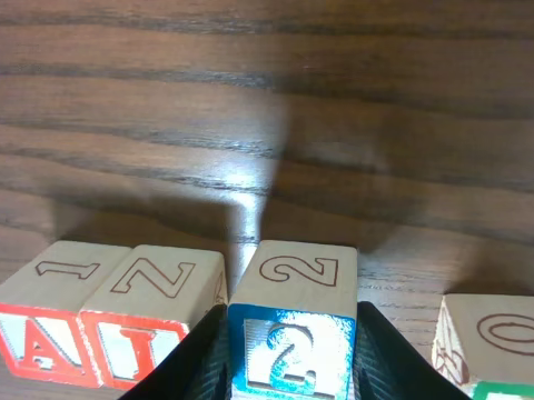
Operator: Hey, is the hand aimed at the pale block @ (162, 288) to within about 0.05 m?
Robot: yes
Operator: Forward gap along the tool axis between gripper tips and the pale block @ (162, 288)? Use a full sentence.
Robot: The forward distance from the fingertips along the gripper's axis to the pale block @ (162, 288) is 0.3 in.
